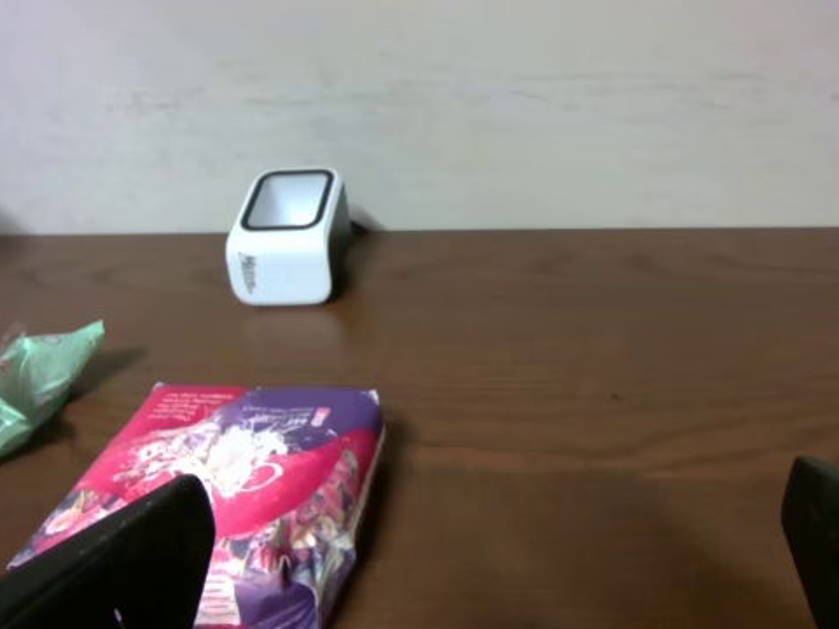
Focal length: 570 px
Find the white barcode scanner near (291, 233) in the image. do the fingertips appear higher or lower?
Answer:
lower
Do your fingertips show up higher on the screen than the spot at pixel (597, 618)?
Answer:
yes
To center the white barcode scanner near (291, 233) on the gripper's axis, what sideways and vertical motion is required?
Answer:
left: 16.5cm, down: 6.4cm
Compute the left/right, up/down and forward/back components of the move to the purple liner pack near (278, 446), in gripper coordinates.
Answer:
left: 9.5cm, down: 9.2cm, forward: 13.7cm
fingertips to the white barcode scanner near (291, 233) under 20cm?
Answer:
no
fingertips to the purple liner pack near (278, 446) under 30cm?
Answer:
yes
